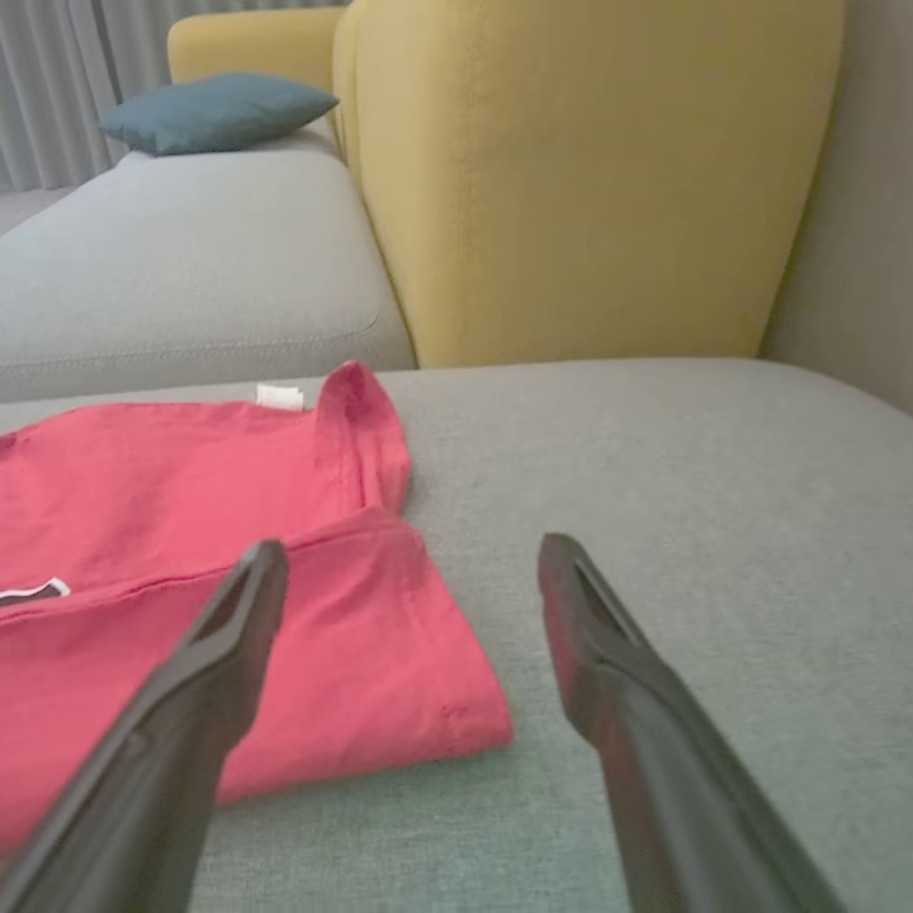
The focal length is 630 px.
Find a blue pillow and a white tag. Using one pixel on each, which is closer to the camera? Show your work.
Blue pillow: at (225, 112), depth: about 143.6 cm
White tag: at (280, 397), depth: about 35.0 cm
Compare the depths: 35.0 < 143.6
Closer: white tag
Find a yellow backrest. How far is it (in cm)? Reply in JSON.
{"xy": [585, 135], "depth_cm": 43.8}
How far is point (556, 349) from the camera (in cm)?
53.3
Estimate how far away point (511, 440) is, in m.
0.328
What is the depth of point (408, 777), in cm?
18.0
